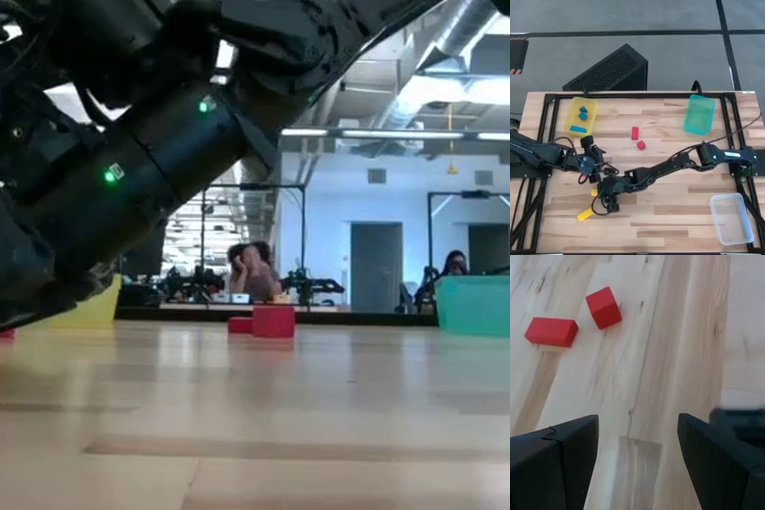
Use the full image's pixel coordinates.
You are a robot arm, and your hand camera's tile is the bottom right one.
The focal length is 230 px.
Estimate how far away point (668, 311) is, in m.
0.260
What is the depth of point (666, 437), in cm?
20.4
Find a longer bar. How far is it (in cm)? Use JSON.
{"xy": [551, 331], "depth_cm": 27.3}
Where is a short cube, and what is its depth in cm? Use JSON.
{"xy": [603, 307], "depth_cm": 25.0}
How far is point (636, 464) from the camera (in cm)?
20.0
